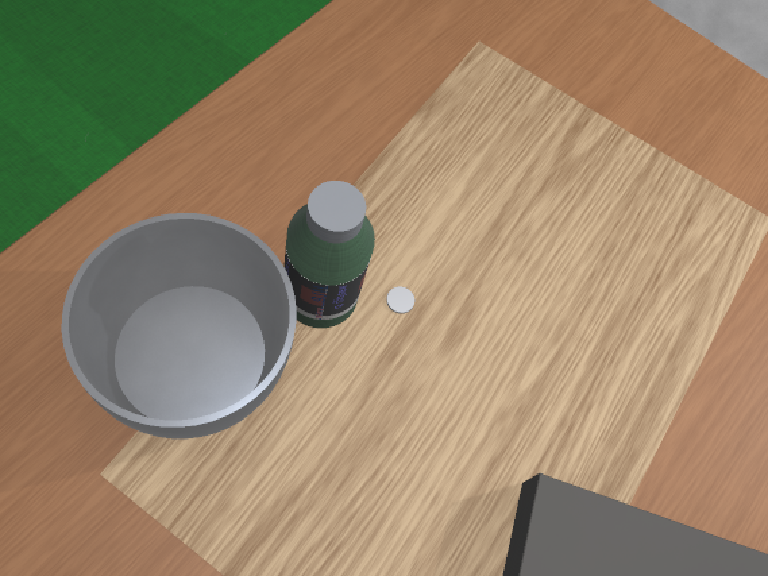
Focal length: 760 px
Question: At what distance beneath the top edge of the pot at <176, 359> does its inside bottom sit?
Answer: about 65 mm

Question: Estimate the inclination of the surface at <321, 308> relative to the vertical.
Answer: about 0°

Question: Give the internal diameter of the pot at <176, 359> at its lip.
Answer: about 113 mm

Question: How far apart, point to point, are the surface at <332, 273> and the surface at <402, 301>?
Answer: about 95 mm

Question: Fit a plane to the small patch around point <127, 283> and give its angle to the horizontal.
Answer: about 75°

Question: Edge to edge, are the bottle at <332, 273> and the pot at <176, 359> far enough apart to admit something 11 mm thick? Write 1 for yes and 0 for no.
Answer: 0

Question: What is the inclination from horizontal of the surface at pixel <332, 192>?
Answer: about 0°

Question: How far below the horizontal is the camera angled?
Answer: about 64°

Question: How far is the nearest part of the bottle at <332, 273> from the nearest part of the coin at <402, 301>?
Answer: about 19 mm

